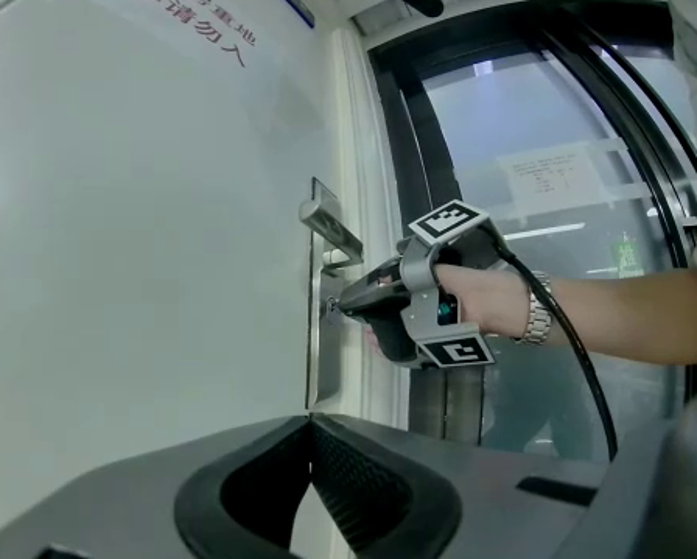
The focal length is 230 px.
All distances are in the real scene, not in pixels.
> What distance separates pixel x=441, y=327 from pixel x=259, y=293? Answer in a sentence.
Measured in 3D, the distance from pixel x=441, y=327 to pixel x=259, y=293 is 172 millimeters.
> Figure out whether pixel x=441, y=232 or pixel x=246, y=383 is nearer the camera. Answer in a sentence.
Of pixel x=246, y=383 and pixel x=441, y=232, the one in front from the camera's view is pixel x=246, y=383.
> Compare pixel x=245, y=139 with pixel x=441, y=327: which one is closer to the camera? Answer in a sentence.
Between pixel x=245, y=139 and pixel x=441, y=327, the lens is nearest to pixel x=441, y=327.
